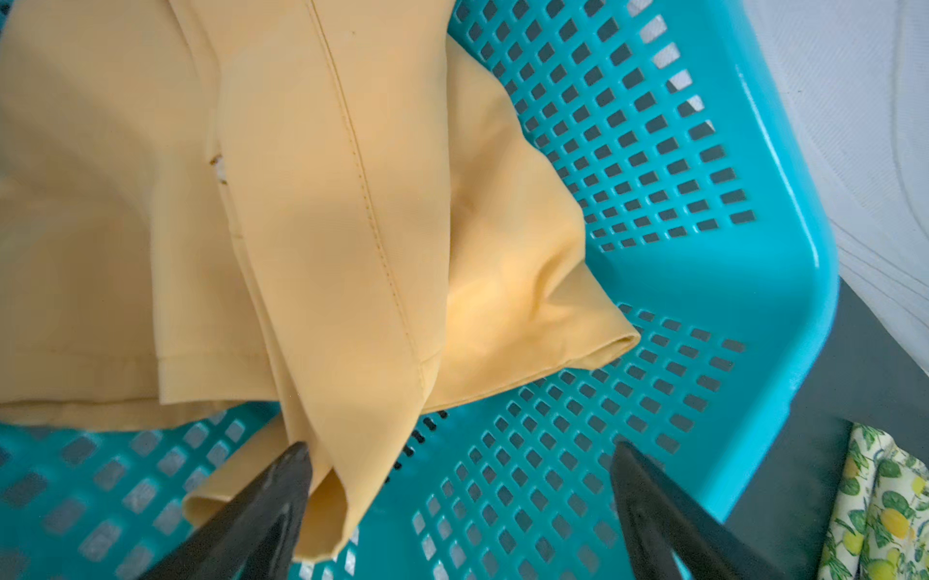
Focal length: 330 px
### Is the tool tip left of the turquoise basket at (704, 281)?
Yes.

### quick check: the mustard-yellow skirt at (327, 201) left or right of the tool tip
left

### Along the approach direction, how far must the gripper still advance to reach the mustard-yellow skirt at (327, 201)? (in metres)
0.046

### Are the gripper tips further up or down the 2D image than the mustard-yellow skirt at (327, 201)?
Down.

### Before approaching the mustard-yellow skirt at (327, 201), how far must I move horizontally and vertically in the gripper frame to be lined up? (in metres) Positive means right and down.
-0.042, -0.061

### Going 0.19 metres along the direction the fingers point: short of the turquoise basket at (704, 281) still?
No.

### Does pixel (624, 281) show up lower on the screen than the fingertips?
No.

